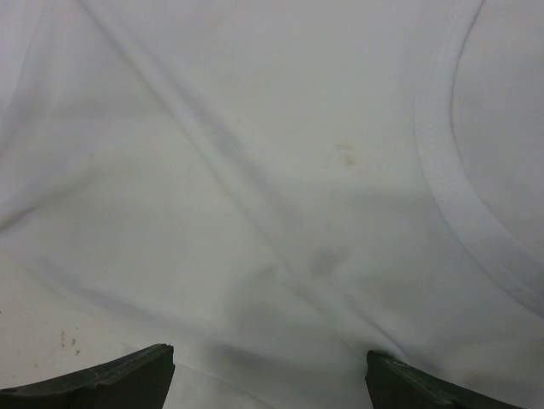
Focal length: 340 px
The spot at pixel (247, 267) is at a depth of 16.7 cm.
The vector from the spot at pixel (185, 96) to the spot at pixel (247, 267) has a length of 9.1 cm.
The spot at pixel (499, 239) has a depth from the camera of 12.4 cm.
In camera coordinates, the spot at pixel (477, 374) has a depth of 13.3 cm.
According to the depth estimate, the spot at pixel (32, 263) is 23.4 cm from the camera.
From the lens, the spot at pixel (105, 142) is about 19.4 cm away.
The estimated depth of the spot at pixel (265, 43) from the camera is 14.9 cm.
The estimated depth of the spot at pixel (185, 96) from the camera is 16.8 cm.
